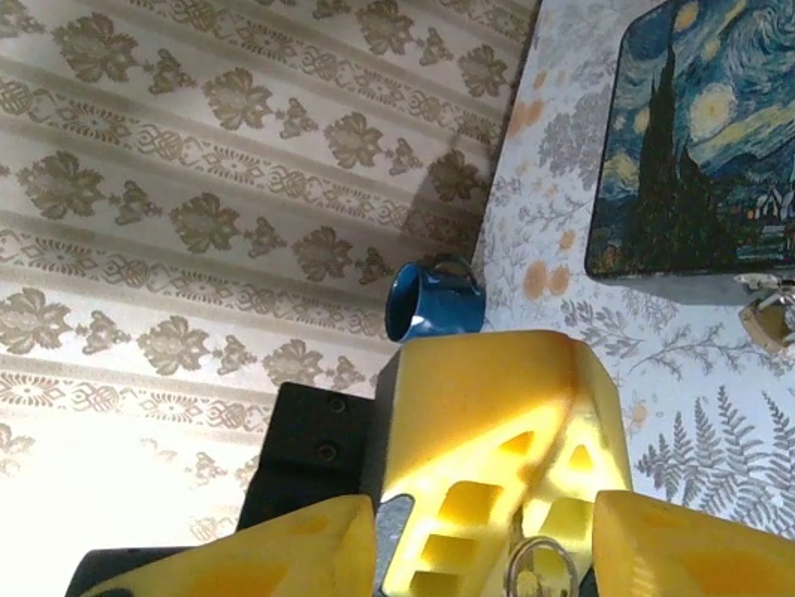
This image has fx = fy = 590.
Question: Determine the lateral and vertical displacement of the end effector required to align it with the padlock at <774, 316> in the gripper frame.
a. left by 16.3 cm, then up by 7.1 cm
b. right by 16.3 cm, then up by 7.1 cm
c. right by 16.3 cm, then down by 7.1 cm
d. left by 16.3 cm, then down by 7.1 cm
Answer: c.

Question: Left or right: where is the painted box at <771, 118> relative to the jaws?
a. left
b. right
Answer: b.

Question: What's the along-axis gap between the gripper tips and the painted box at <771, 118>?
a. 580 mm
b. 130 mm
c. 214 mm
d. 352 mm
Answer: c.

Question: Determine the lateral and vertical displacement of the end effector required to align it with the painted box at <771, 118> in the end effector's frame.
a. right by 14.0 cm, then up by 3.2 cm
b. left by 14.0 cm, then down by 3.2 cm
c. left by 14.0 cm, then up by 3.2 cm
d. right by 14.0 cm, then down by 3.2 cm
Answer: a.

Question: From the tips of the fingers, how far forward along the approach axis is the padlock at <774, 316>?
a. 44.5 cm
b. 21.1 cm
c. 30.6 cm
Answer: b.

